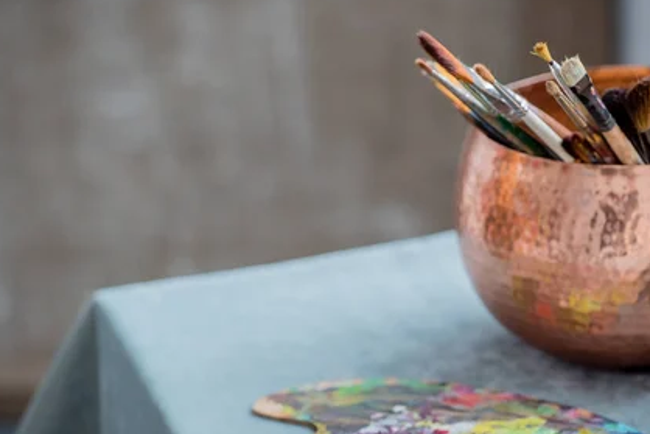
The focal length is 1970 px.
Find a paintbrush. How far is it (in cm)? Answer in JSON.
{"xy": [482, 94], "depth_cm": 113.7}
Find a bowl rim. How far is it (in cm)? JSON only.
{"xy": [647, 167], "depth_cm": 111.8}
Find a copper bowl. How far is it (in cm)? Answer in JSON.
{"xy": [636, 226], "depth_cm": 112.2}
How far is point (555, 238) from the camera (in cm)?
114.1
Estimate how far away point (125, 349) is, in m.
1.289
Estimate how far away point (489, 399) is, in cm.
116.9
